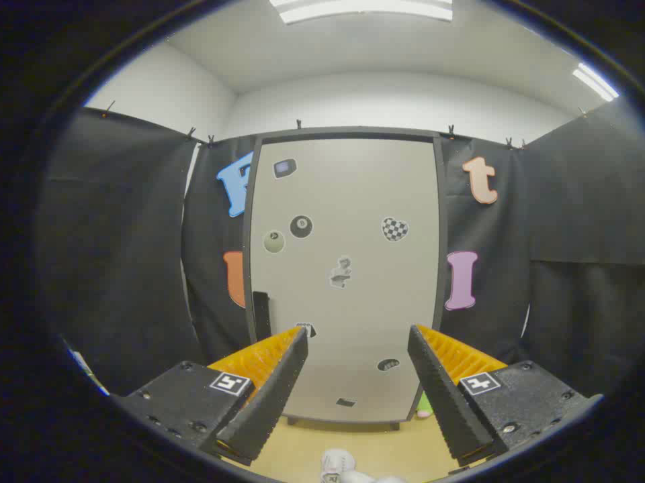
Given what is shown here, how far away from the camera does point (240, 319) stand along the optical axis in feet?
3.07

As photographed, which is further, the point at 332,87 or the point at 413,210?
the point at 332,87

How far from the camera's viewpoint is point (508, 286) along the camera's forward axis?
73.8 centimetres

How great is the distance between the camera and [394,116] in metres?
1.14

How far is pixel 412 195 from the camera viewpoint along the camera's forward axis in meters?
0.37

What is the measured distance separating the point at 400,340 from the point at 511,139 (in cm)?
133.6

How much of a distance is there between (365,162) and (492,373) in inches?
16.55

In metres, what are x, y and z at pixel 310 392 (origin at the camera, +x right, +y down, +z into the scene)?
(-0.049, 0.421, 0.403)

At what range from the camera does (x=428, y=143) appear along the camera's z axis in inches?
14.37

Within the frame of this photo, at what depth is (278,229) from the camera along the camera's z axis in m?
0.42

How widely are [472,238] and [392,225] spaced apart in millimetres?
696

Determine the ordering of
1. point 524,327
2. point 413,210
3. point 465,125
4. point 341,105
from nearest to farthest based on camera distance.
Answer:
point 413,210 → point 524,327 → point 465,125 → point 341,105

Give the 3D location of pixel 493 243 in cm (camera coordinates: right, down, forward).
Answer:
(78.9, 0.6, 77.9)

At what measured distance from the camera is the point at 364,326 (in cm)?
38.1

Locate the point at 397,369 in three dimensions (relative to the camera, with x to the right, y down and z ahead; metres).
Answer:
(0.149, 0.319, 0.365)

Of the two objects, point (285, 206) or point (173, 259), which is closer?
point (285, 206)

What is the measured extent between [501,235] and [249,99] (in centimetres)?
225.8

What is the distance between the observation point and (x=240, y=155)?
3.442 ft

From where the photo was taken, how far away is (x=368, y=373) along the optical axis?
37.7 cm

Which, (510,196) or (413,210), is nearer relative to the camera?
(413,210)

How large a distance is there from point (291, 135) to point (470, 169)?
884 millimetres

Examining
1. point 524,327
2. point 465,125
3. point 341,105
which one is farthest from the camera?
point 341,105

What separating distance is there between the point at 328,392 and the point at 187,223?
3.620ft
